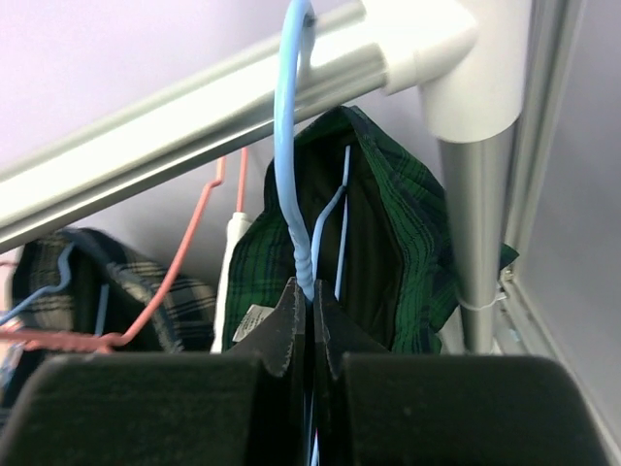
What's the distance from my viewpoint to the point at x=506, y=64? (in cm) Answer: About 8.5 cm
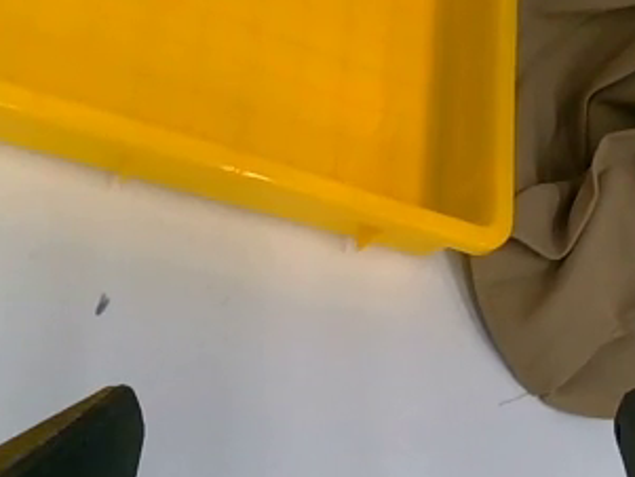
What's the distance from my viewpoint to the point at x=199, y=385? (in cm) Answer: About 38.7 cm
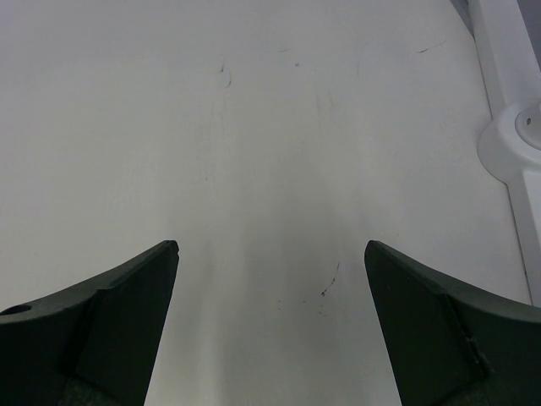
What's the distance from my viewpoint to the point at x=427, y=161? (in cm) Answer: About 23.7 cm
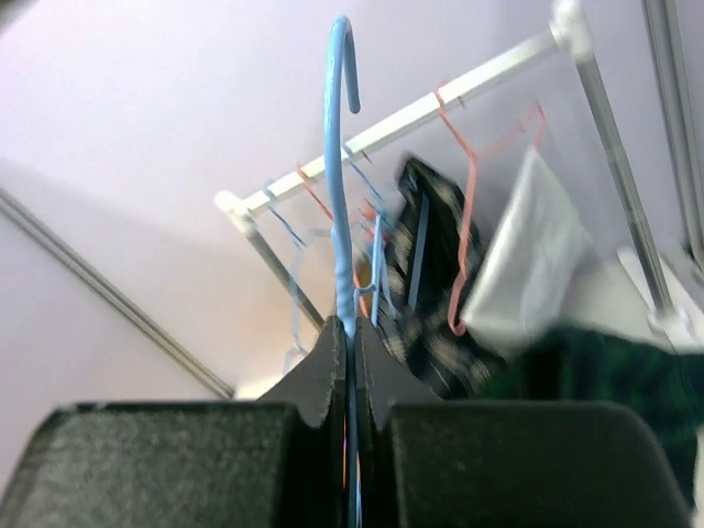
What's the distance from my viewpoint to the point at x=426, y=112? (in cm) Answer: About 50.8 cm
